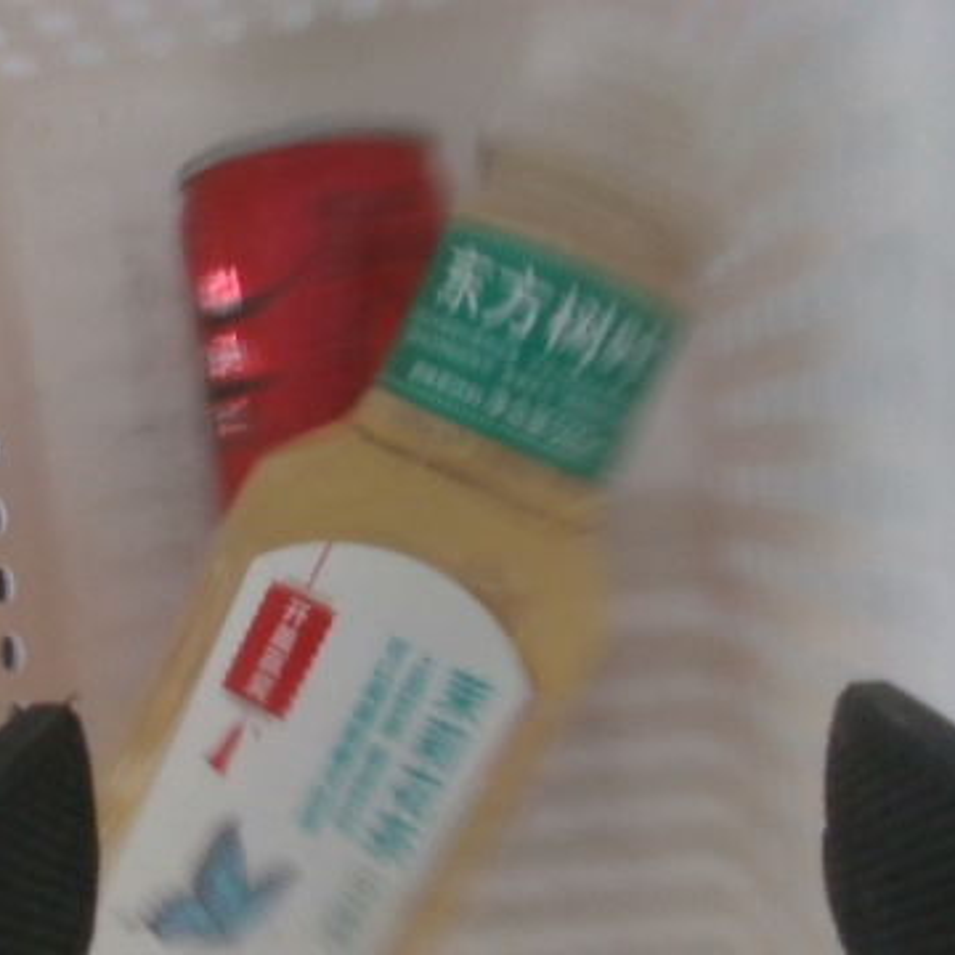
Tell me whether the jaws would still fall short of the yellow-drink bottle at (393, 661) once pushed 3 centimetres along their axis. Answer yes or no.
Yes.
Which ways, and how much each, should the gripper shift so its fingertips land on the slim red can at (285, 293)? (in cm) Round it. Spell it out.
Left three centimetres, up two centimetres and forward thirteen centimetres.
